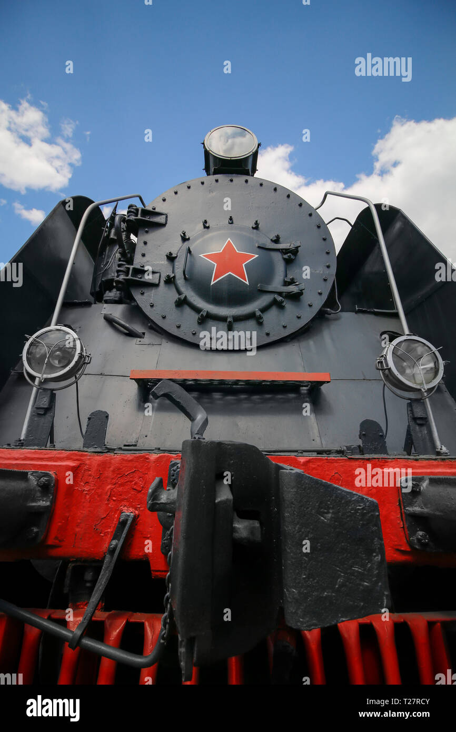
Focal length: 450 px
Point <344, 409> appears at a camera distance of 2.83 metres.
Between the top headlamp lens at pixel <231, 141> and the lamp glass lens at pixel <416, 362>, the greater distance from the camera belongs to the top headlamp lens.
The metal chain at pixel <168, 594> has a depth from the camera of 1.45 metres.
